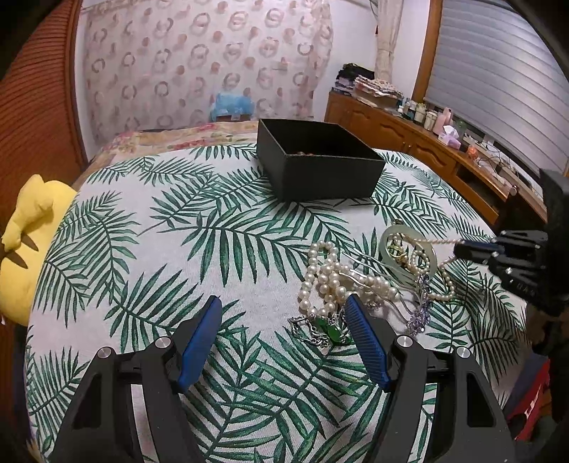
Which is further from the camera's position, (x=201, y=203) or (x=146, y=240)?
(x=201, y=203)

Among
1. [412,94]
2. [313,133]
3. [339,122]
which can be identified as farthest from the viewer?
[339,122]

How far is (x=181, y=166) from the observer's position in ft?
0.88

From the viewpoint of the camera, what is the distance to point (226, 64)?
4.612 feet

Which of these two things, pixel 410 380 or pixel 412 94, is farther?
pixel 412 94

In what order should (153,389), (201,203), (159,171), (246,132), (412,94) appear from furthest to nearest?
(412,94), (246,132), (159,171), (201,203), (153,389)

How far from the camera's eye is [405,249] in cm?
21.3

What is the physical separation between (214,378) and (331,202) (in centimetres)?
21.3

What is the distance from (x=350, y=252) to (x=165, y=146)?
117.0 cm

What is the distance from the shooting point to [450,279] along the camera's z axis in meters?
0.19

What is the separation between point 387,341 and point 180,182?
264 millimetres

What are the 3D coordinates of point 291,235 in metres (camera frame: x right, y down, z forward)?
(0.007, -0.006, 0.203)

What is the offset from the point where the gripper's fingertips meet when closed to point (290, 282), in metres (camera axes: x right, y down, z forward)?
(0.005, -0.004, 0.037)

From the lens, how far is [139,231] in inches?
7.04

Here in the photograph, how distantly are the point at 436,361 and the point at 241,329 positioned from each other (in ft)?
0.38

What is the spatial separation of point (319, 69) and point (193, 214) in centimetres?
222.6

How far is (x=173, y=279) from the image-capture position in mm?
152

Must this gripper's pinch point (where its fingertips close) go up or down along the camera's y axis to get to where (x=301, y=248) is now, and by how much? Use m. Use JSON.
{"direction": "up", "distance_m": 0.030}

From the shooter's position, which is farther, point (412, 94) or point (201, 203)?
point (412, 94)

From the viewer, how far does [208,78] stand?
4.719 ft

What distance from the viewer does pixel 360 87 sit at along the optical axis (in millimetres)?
1443

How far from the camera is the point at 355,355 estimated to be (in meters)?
0.13

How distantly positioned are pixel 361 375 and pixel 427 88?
7.180ft

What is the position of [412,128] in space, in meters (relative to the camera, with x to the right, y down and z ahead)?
(0.868, -0.773, 1.144)

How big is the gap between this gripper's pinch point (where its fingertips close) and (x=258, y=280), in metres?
0.04

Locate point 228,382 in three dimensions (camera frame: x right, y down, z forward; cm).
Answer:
(-3.4, 8.4, 11.0)

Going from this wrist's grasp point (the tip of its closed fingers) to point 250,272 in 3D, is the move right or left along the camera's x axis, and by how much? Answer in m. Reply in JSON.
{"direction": "left", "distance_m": 0.026}
